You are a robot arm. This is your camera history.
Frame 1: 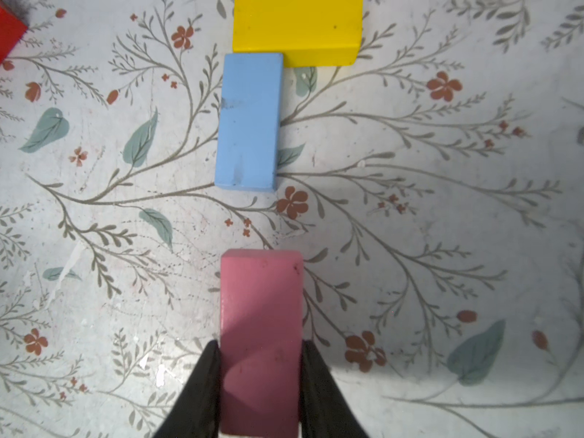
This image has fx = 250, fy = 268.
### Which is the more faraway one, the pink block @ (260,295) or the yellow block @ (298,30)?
yellow block

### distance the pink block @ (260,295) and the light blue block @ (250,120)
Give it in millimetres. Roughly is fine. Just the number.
75

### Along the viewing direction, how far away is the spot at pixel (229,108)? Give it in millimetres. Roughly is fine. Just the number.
114

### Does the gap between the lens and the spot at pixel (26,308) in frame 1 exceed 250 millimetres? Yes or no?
no

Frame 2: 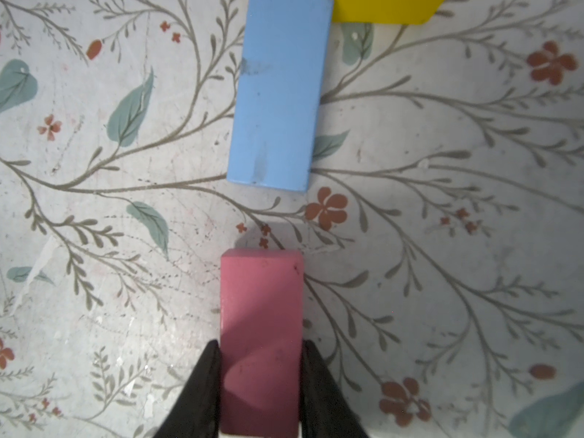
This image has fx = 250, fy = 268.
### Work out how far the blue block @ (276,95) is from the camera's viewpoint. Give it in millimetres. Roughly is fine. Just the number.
83

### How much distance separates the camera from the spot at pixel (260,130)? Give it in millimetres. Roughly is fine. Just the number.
83

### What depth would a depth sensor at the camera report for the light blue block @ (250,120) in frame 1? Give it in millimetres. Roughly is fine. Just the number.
114

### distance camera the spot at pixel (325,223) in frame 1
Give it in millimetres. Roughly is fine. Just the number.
128

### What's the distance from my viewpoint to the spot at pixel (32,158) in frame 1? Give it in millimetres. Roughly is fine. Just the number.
127

